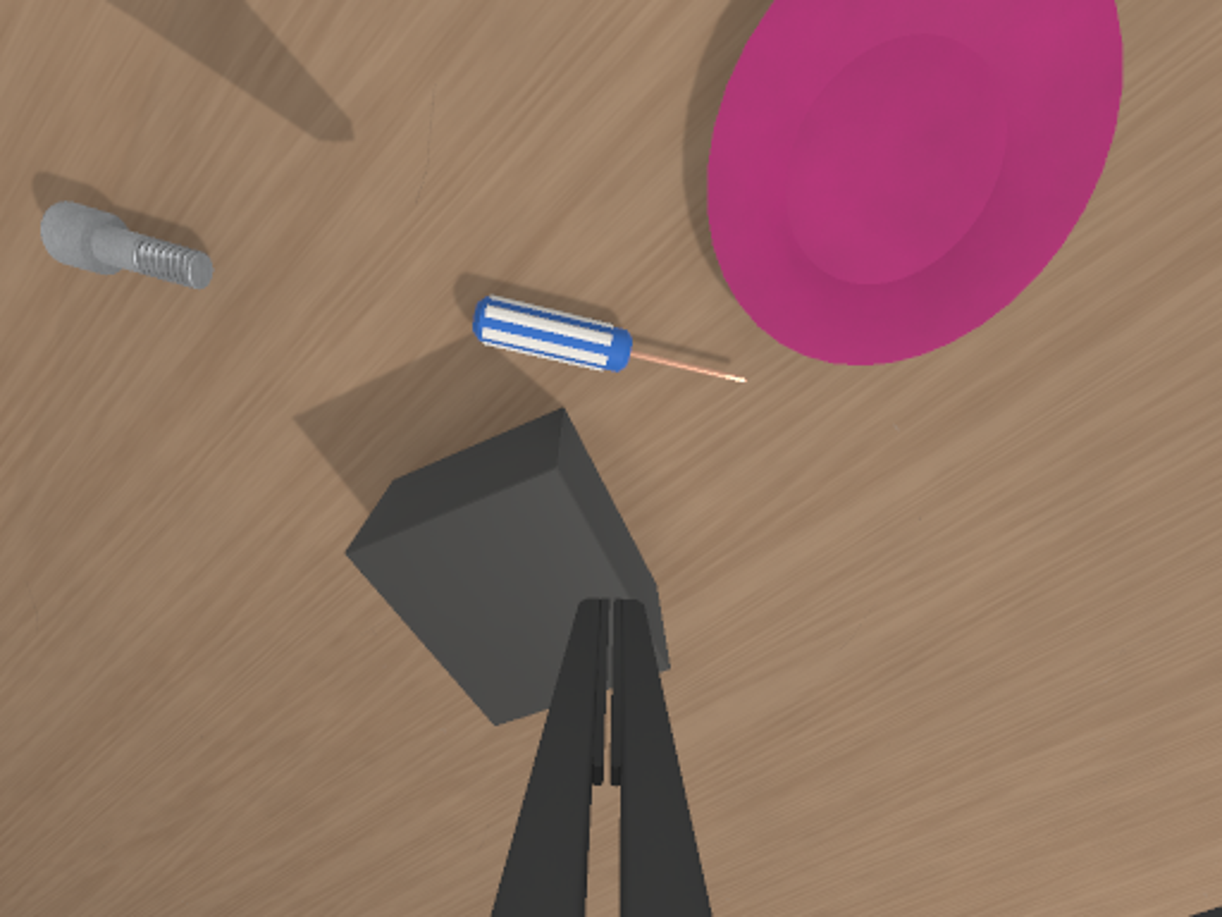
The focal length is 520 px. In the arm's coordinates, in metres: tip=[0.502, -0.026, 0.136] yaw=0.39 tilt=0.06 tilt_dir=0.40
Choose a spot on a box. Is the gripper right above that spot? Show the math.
Box: at (504, 562)
Going straight down, the gripper lands at: (600, 377)
Error right in the picture: about -0.042 m
Error up in the picture: about -0.064 m
Picture right, in the arm's axes = (cos(yaw), sin(yaw)) = (cos(0.39), sin(0.39)) = (0.925, 0.380)
Picture up, in the arm's axes = (-sin(yaw), cos(yaw)) = (-0.380, 0.925)
Move = error right * picture right + error up * picture up = -0.042 * (0.925, 0.380) + (-0.064) * (-0.380, 0.925) = (-0.015, -0.075) m
Goal = tip + move = (0.502, -0.026) + (-0.015, -0.075) = (0.487, -0.101) m
Distance to move = sqrt((-0.015)^2 + (-0.075)^2) = 0.076 m
Lined up (within 0.02 m)? 0.076 >= 0.02, so no
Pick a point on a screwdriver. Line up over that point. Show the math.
Screwdriver: at (564, 337)
Going straight down, the gripper lands at: (600, 377)
Error right in the picture: about -0.016 m
Error up in the picture: about 0.024 m
Picture right, in the arm's axes = (cos(yaw), sin(yaw)) = (cos(0.39), sin(0.39)) = (0.925, 0.380)
Picture up, in the arm's axes = (-sin(yaw), cos(yaw)) = (-0.380, 0.925)
Move = error right * picture right + error up * picture up = -0.016 * (0.925, 0.380) + 0.024 * (-0.380, 0.925) = (-0.024, 0.016) m
Goal = tip + move = (0.502, -0.026) + (-0.024, 0.016) = (0.478, -0.010) m
Distance to move = sqrt((-0.024)^2 + 0.016^2) = 0.029 m
Lined up already (within 0.02 m)? 0.029 >= 0.02, so no
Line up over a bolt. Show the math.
Bolt: at (118, 247)
Going straight down, the gripper lands at: (600, 377)
Error right in the picture: about -0.192 m
Error up in the picture: about 0.058 m
Picture right, in the arm's axes = (cos(yaw), sin(yaw)) = (cos(0.39), sin(0.39)) = (0.925, 0.380)
Picture up, in the arm's axes = (-sin(yaw), cos(yaw)) = (-0.380, 0.925)
Move = error right * picture right + error up * picture up = -0.192 * (0.925, 0.380) + 0.058 * (-0.380, 0.925) = (-0.200, -0.019) m
Goal = tip + move = (0.502, -0.026) + (-0.200, -0.019) = (0.302, -0.045) m
Distance to move = sqrt((-0.200)^2 + (-0.019)^2) = 0.201 m
Lined up already (within 0.02 m)? 0.201 >= 0.02, so no
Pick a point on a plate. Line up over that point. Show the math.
Plate: at (905, 163)
Going straight down, the gripper lands at: (600, 377)
Error right in the picture: about 0.126 m
Error up in the picture: about 0.095 m
Picture right, in the arm's axes = (cos(yaw), sin(yaw)) = (cos(0.39), sin(0.39)) = (0.925, 0.380)
Picture up, in the arm's axes = (-sin(yaw), cos(yaw)) = (-0.380, 0.925)
Move = error right * picture right + error up * picture up = 0.126 * (0.925, 0.380) + 0.095 * (-0.380, 0.925) = (0.080, 0.136) m
Goal = tip + move = (0.502, -0.026) + (0.080, 0.136) = (0.582, 0.110) m
Distance to move = sqrt(0.080^2 + 0.136^2) = 0.158 m
Lined up already (within 0.02 m)? 0.158 >= 0.02, so no
